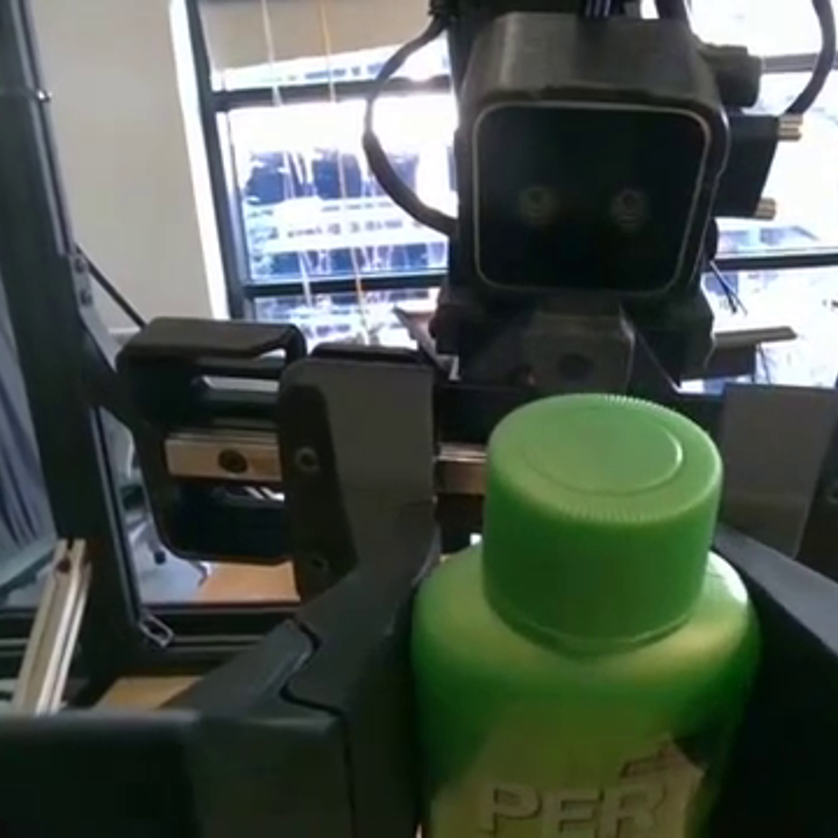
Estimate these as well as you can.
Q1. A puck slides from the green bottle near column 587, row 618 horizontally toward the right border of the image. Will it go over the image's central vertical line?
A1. no

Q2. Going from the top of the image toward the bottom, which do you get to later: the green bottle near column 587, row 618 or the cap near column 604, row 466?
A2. the green bottle

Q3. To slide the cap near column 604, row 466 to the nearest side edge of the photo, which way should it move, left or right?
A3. right

